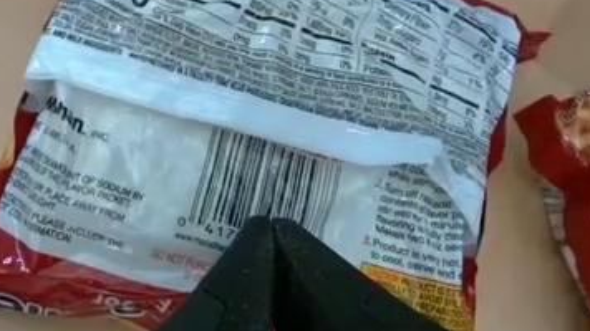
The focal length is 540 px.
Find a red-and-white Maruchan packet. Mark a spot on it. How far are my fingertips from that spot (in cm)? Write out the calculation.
Where the fingertips would meet: at (266, 240), depth ≈ 11.0 cm
Red-and-white Maruchan packet: at (246, 91), depth ≈ 12.0 cm
Forward = object depth - fingertip depth = 12.0 - 11.0 = 1.0 cm
Right of the fingertips ≈ -0.4 cm
Down from the fingertips ≈ -3.1 cm
Straight-line distance = √(forward² + right² + down²) = √(1.0² + (-0.4)² + (-3.1)²) = 3.3 cm
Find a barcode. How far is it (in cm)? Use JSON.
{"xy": [254, 181], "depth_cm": 11.6}
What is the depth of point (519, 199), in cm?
15.0
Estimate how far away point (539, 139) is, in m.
0.150
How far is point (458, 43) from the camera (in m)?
0.134
